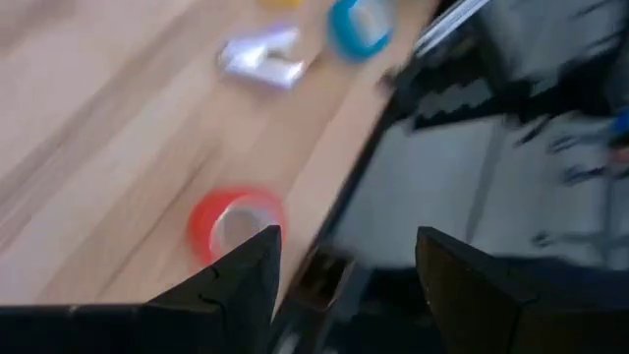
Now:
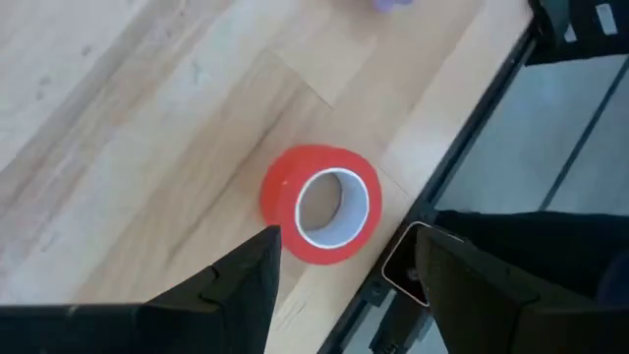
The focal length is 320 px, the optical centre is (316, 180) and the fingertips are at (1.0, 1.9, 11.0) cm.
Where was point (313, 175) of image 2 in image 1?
[232, 208]
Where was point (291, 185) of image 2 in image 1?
[214, 217]
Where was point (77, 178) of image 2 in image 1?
[20, 227]
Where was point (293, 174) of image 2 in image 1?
[215, 209]
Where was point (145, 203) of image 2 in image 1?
[83, 242]
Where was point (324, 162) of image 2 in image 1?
[241, 198]
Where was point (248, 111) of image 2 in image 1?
[175, 164]
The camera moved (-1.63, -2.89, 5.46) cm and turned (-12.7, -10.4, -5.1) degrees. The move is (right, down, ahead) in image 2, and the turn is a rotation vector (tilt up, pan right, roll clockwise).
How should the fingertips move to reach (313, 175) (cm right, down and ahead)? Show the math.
Match in image 1: (232, 208)
Lens distortion: small
Corrected for the turn = (232, 208) rotated by (12.7, 10.4, 5.1) degrees = (293, 132)
Disparity in y = 132 - 175 = -43 px
Pixels from centre = 132 - 180 = -48 px
Depth = (focal length * move down - pixels from centre * move ahead) / disparity = (320 * (-2.89) - (-48) * 5.46) / (-43) = (-924.8 - (-262.08)) / (-43) = -662.72 / (-43) = 15.4 cm
Right of the camera = (x - centre x) * depth / focal length = (313 - 316) * 15.4 / 320 = -0.1 cm
Down from the camera = (y - centre y) * depth / focal length = (175 - 180) * 15.4 / 320 = -0.2 cm
Offset = (right, down, depth) - fingertips = (-0.1, -0.2, 15.4) - (1.0, 1.9, 11.0) = (-1.1, -2.1, 4.4) cm
Between the fingers? no
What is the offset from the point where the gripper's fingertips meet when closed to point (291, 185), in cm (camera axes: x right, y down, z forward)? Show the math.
Match in image 1: (214, 217)
Lens distortion: small
Corrected for the turn = (214, 217) rotated by (12.7, 10.4, 5.1) degrees = (276, 139)
Disparity in y = 139 - 185 = -46 px
Pixels from centre = 139 - 180 = -41 px
Depth = (focal length * move down - pixels from centre * move ahead) / disparity = (320 * (-2.89) - (-41) * 5.46) / (-46) = (-924.8 - (-223.86)) / (-46) = -700.94 / (-46) = 15.2 cm
Right of the camera = (x - centre x) * depth / focal length = (291 - 316) * 15.2 / 320 = -1.2 cm
Down from the camera = (y - centre y) * depth / focal length = (185 - 180) * 15.2 / 320 = 0.2 cm
Offset = (right, down, depth) - fingertips = (-1.2, 0.2, 15.2) - (1.0, 1.9, 11.0) = (-2.2, -1.7, 4.2) cm
Between the fingers? no
